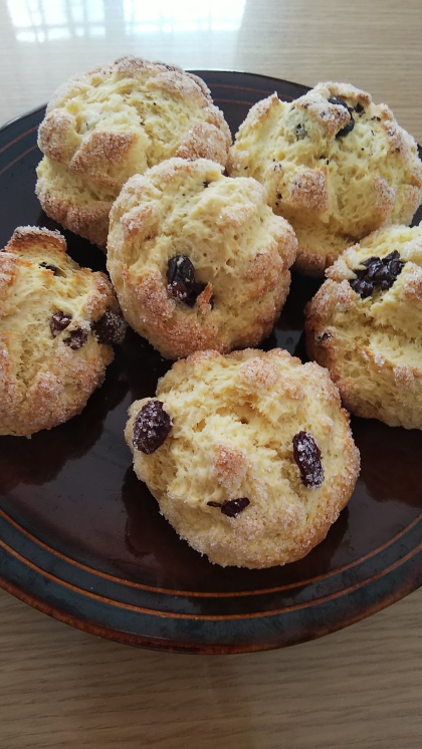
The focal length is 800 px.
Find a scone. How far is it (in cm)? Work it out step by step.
Location: (246, 455)
Endpoints: (158, 391), (335, 519)
Span in the image = sqrt((335 - 158)^2 + (519 - 391)^2) = 218 px
Actual span ≈ 6.6 cm
Distance from the camera = focal length * actual span / span in the image = 800 * 6.6 / 218 = 24.2 cm
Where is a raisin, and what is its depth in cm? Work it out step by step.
Location: (308, 460)
Endpoints: (300, 432), (315, 488)
Span in the image = sqrt((315 - 300)^2 + (488 - 432)^2) = 58 px
Actual span ≈ 1.7 cm
Distance from the camera = focal length * actual span / span in the image = 800 * 1.7 / 58 = 23.4 cm
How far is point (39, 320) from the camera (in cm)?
25.9
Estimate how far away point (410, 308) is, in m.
0.257
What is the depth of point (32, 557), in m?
0.238
